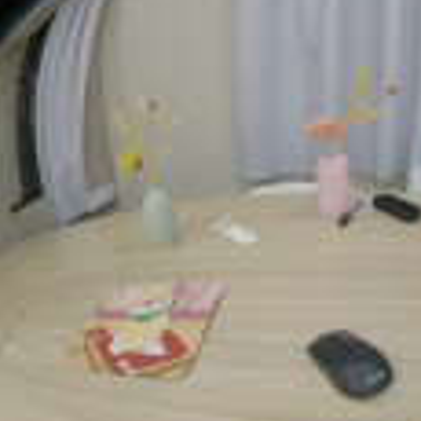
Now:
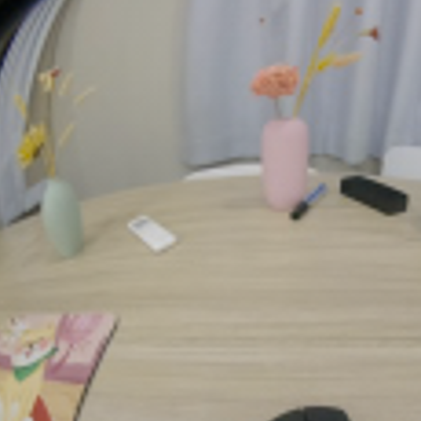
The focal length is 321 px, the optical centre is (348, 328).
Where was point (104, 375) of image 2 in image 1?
[223, 313]
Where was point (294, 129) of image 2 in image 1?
[339, 162]
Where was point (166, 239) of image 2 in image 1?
[250, 237]
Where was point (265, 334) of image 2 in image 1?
[328, 292]
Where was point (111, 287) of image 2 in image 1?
[214, 266]
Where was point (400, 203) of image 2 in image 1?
[416, 214]
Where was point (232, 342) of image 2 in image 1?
[308, 295]
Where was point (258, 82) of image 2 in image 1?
[312, 129]
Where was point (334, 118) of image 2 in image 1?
[367, 142]
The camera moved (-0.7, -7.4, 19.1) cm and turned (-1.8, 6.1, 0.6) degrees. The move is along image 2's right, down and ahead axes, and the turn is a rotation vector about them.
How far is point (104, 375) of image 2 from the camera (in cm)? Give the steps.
In image 1: (223, 313)
Lens distortion: too large to triangulate
Depth by eye ≈ 22.0 cm
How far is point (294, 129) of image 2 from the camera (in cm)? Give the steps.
In image 1: (339, 162)
Lens distortion: too large to triangulate
Depth by eye ≈ 38.5 cm
